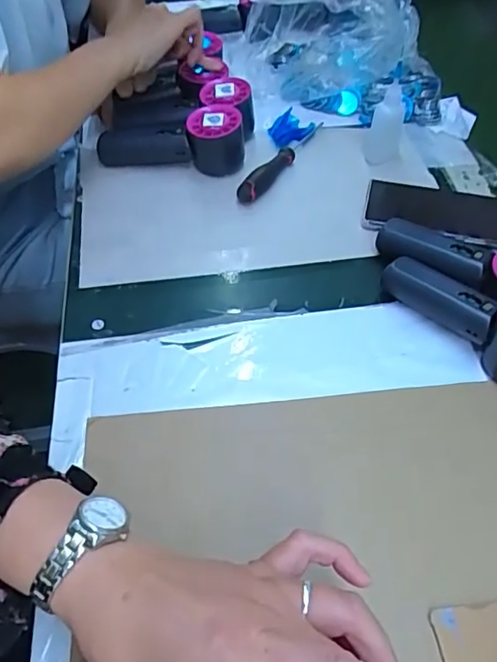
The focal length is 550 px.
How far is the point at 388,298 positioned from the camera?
50.6cm

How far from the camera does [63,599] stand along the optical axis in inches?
10.55

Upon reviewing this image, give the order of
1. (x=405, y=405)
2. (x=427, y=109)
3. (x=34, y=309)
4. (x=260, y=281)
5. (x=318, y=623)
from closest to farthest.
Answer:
(x=318, y=623), (x=405, y=405), (x=260, y=281), (x=427, y=109), (x=34, y=309)

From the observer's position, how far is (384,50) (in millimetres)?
637

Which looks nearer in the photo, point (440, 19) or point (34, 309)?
point (34, 309)

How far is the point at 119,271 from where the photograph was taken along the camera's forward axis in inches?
20.22

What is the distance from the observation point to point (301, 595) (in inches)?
10.68

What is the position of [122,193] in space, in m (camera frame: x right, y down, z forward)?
(-0.131, -0.143, 0.572)

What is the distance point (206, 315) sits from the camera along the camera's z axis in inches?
19.17

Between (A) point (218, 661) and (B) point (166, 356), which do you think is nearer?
(A) point (218, 661)

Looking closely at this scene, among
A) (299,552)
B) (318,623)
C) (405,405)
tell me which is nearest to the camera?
(318,623)

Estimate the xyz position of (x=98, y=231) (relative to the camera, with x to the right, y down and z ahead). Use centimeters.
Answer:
(-14.9, -9.8, 54.6)

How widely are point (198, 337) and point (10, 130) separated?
0.225 metres

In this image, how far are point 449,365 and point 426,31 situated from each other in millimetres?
731

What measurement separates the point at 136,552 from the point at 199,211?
0.368 metres

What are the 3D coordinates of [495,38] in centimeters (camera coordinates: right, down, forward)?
(43.2, -51.2, 96.2)

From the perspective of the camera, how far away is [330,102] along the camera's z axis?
0.672 meters

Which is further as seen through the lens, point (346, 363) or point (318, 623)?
point (346, 363)

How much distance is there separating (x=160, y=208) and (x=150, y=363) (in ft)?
0.607

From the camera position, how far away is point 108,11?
2.572 feet

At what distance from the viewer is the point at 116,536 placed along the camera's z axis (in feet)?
0.947

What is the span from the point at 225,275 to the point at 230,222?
0.072 metres

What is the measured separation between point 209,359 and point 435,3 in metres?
0.848
